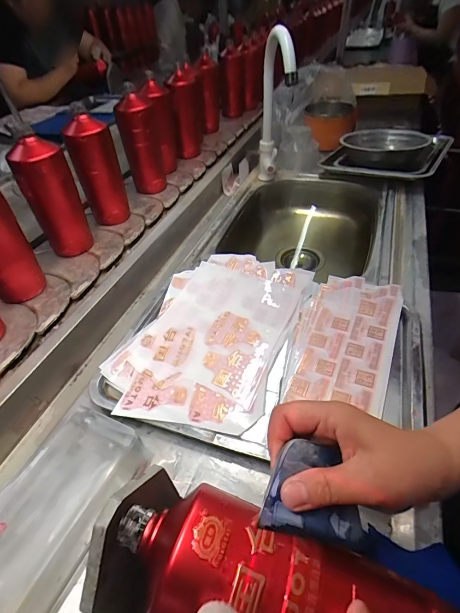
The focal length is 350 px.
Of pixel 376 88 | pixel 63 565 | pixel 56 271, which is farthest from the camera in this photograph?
pixel 376 88

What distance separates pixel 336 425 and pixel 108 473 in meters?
0.23

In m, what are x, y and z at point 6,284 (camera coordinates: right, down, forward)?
(-0.348, -0.034, 0.540)

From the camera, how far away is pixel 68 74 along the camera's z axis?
155.1 cm

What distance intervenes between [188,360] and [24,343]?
23.4 cm

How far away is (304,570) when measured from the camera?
199mm

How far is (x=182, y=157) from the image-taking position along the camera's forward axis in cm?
95.0

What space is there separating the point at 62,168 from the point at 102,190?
0.352 ft

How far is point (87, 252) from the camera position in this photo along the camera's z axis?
0.66 m

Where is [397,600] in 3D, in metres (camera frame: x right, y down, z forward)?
(0.101, 0.177, 0.210)

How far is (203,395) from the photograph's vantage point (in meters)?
0.43

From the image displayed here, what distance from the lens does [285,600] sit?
189mm

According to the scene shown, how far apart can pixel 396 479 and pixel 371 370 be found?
0.765 feet

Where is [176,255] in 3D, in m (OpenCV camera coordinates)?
(-0.115, -0.109, 0.745)

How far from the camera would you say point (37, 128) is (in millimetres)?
1071

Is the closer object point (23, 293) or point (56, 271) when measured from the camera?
point (23, 293)

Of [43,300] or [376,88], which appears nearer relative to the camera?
[43,300]

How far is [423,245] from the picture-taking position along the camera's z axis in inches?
25.16

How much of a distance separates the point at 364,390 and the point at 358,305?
0.15 m

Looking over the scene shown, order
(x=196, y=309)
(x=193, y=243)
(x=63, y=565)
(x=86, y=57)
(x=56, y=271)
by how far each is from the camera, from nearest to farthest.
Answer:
1. (x=63, y=565)
2. (x=196, y=309)
3. (x=56, y=271)
4. (x=193, y=243)
5. (x=86, y=57)

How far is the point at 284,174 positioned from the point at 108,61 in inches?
45.00

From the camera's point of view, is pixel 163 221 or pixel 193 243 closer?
pixel 163 221

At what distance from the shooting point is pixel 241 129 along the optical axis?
1.10 meters
